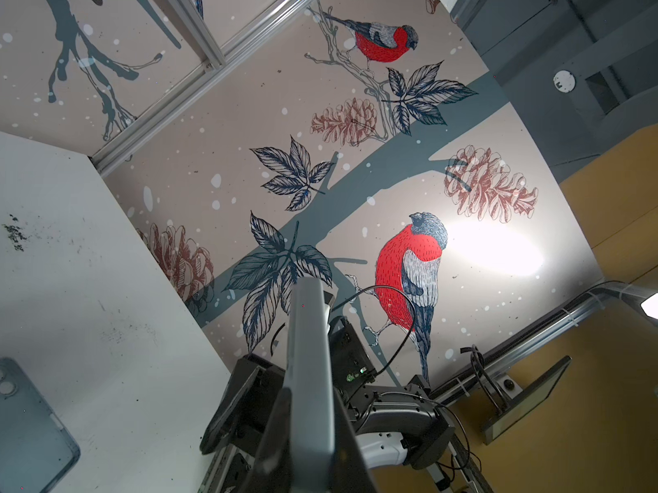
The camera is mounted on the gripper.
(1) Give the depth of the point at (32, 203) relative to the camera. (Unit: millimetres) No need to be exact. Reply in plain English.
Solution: Estimated at 449 mm.
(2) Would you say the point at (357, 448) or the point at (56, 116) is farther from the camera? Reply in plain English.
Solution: The point at (56, 116).
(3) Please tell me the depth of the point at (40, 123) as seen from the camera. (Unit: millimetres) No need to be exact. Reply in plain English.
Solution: Maybe 526 mm.
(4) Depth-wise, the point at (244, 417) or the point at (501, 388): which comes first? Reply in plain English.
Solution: The point at (244, 417) is the nearer one.
